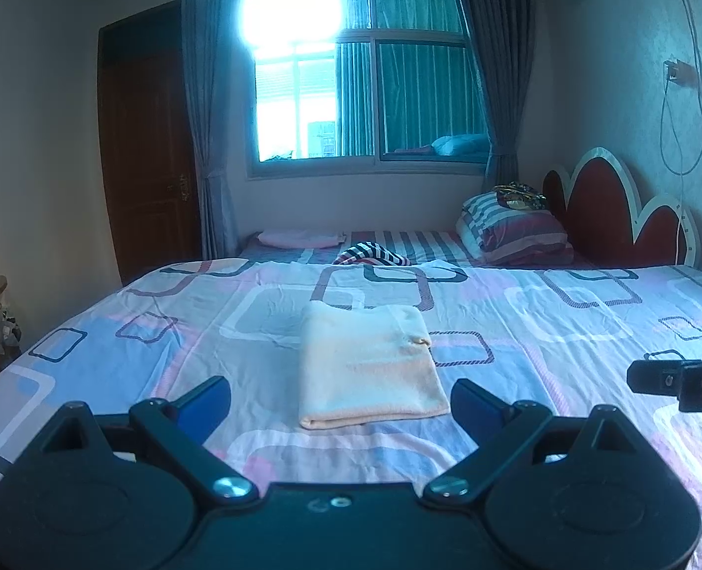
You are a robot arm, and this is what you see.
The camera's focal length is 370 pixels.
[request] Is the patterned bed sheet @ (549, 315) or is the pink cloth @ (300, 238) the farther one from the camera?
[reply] the pink cloth
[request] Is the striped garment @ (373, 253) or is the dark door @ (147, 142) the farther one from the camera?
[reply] the dark door
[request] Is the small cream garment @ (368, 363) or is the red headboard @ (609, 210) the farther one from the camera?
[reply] the red headboard
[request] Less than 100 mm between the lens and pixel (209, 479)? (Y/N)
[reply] Y
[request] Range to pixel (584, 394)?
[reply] ~17.2 in
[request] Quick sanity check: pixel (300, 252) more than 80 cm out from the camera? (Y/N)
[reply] Y
